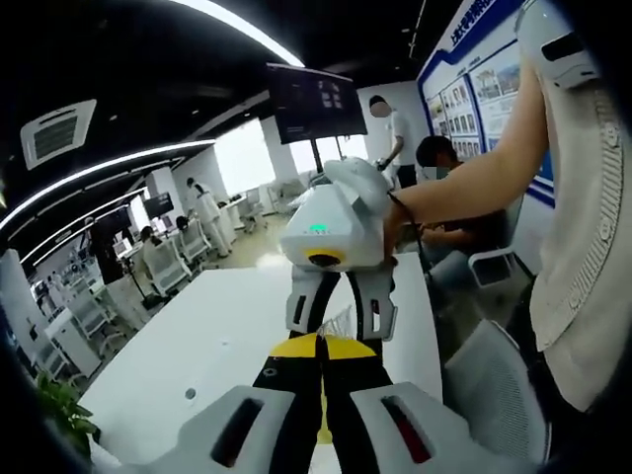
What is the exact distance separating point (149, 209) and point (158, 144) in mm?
1885

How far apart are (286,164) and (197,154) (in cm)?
301.1

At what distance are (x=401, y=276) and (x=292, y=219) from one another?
0.623 m

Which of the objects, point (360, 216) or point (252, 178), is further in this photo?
point (252, 178)

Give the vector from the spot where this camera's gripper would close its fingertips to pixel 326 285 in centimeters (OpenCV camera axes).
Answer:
(0.8, -0.5, 6.9)

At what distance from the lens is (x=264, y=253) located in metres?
3.301

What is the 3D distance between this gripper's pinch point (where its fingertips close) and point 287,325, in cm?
7.3

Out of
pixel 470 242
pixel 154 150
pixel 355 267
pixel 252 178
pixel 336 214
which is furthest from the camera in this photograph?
pixel 252 178

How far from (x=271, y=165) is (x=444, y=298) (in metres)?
4.859

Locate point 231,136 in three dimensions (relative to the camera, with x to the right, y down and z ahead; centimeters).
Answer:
(-241.7, -273.7, 488.2)

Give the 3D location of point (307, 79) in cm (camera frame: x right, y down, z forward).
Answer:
(-5.4, -68.3, 71.9)

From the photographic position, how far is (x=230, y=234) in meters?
4.163

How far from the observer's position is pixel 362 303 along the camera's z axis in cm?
16.7

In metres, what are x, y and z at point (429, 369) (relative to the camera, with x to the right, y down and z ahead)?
(0.231, 0.282, 0.334)

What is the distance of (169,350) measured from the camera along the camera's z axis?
21.22 inches

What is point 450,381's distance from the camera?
0.280 meters

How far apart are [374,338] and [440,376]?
323 millimetres

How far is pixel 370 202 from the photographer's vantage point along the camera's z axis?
0.137 meters

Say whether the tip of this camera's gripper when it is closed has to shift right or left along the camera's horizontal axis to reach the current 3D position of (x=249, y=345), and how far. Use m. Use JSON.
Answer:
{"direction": "left", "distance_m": 0.208}

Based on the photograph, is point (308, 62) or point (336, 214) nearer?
point (336, 214)

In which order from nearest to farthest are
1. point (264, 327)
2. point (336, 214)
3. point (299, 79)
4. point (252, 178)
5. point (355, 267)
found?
point (336, 214) → point (355, 267) → point (264, 327) → point (299, 79) → point (252, 178)

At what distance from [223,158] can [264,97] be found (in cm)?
241.6

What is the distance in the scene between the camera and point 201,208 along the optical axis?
3182 millimetres

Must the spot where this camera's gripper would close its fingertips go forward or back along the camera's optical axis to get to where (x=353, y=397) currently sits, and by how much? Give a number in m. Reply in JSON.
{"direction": "back", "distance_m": 0.074}

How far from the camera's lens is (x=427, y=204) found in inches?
8.96

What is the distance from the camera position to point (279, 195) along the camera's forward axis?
490.5 centimetres

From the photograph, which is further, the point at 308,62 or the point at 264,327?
the point at 308,62
